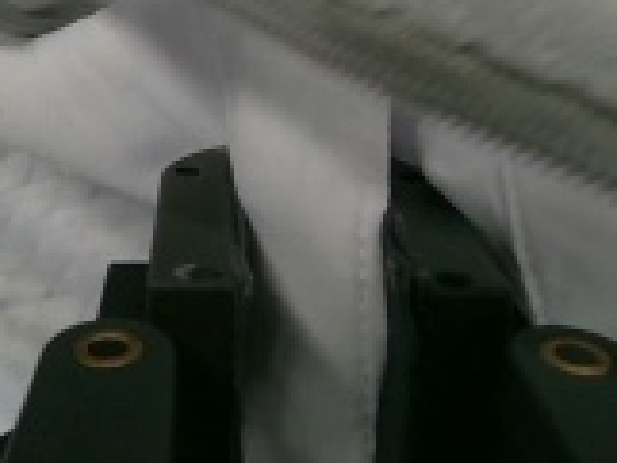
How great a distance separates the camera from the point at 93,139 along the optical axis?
0.386 feet

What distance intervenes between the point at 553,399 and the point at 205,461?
30mm

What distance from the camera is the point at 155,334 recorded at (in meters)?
0.069

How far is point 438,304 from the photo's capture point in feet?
0.247

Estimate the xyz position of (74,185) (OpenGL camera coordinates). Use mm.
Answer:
(-38, 7, -131)

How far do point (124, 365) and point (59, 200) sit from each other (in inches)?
2.73

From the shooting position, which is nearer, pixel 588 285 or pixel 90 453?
pixel 90 453

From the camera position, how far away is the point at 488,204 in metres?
0.095

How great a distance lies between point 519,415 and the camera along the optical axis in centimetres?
7.0

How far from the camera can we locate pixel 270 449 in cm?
9.7

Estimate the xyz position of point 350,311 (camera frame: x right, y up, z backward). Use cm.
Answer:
(0.4, -0.8, -9.0)

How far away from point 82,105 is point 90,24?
12 mm

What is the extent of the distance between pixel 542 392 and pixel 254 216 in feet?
0.128

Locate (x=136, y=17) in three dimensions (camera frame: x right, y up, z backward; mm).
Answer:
(-24, 29, -110)

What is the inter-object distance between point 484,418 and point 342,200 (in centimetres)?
2.7

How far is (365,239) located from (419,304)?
0.015 m

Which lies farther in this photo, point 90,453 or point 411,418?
point 411,418

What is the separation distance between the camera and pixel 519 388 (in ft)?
0.230

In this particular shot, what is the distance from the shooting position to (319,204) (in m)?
0.093

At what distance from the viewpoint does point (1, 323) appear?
111 mm
